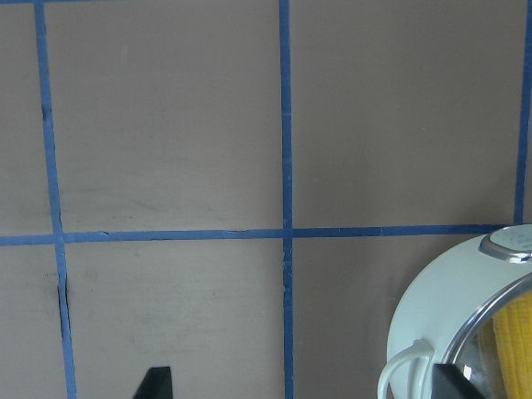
Euclidean distance to the corn at pixel x=525, y=325 from fingertips - 11.4 in
